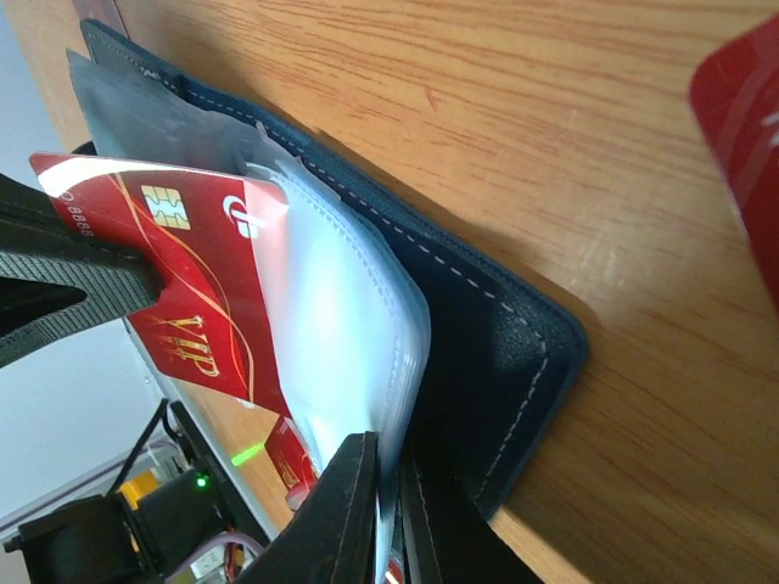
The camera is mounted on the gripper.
What distance is the card holder at column 509, row 349 from the robot's fingertips?

roughly 4.3 centimetres

The red credit card at column 734, row 90: offset from the fingertips, in the hand frame?

right 2.6 centimetres, up 7.0 centimetres, back 3.2 centimetres

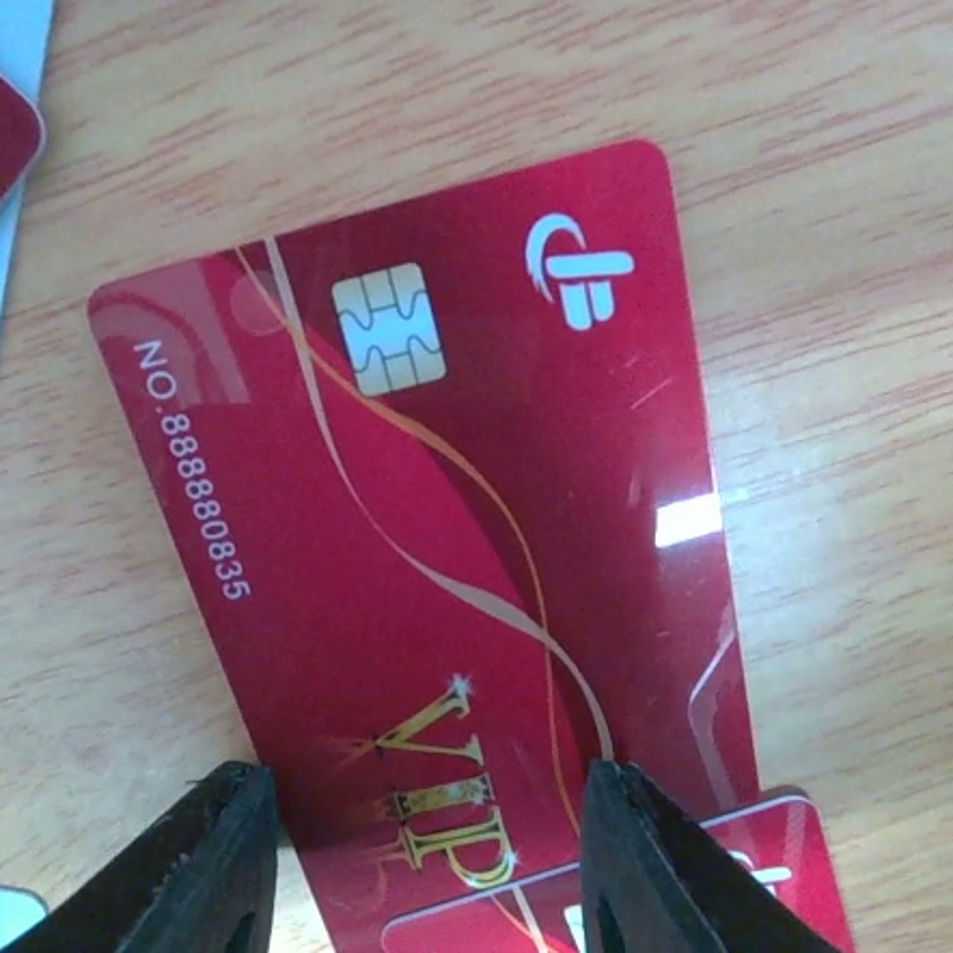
What distance is the red credit card at column 415, row 415 from the robot's fingertips?

roughly 4.5 centimetres

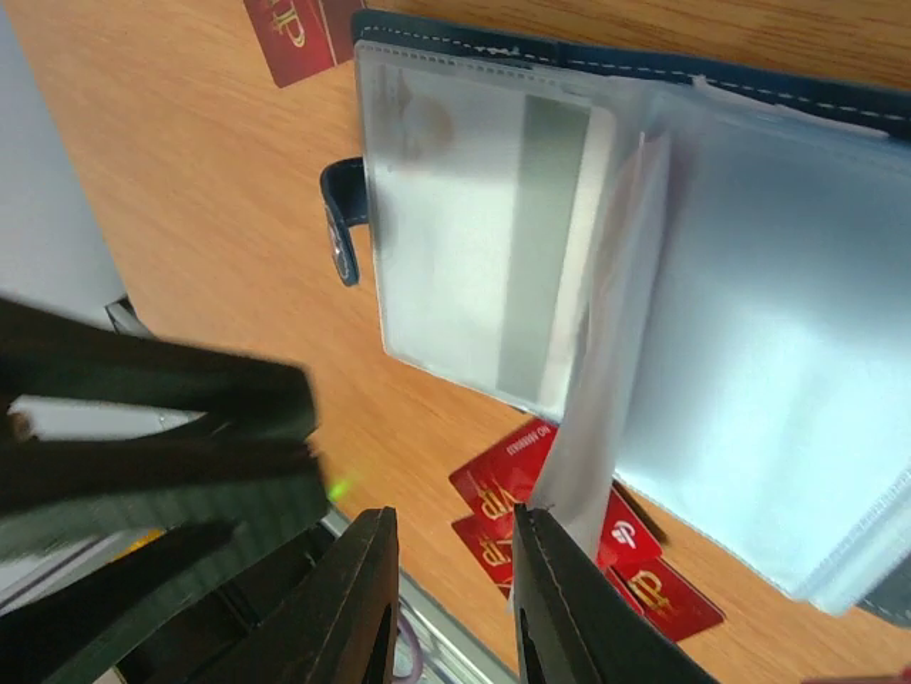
What distance is the red credit card at column 678, row 609 from the robot's fingertips?

roughly 11.8 centimetres

